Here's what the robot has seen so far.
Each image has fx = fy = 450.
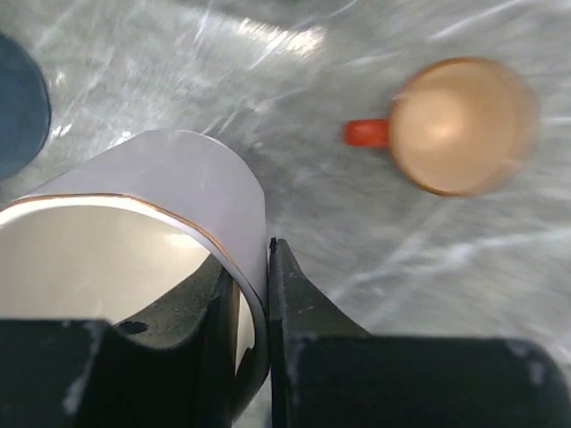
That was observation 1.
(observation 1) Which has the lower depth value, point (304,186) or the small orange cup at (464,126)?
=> small orange cup at (464,126)
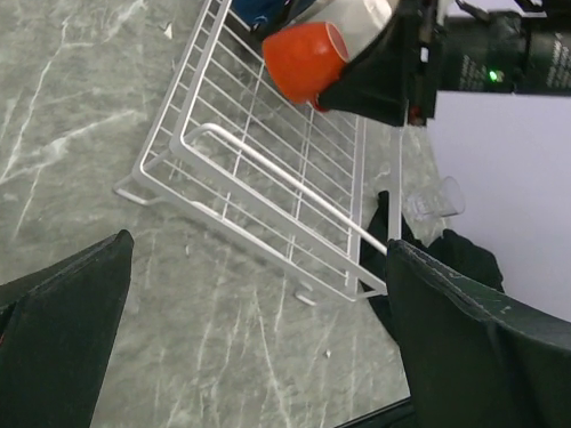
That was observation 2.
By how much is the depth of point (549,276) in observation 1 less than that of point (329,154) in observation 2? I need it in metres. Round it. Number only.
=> 0.33
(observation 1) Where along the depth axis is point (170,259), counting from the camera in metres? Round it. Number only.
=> 0.18
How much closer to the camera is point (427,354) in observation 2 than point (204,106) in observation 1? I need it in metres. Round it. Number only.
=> 0.15
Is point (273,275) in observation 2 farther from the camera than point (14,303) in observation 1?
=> yes
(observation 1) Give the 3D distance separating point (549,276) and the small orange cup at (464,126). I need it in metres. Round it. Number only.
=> 0.14
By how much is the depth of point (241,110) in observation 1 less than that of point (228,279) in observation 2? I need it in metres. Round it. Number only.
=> 0.17
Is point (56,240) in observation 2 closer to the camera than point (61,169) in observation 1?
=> no
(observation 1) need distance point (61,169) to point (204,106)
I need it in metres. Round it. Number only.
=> 0.10
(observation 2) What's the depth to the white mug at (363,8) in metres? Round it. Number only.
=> 0.46
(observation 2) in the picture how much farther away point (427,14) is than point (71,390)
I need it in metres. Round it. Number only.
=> 0.19
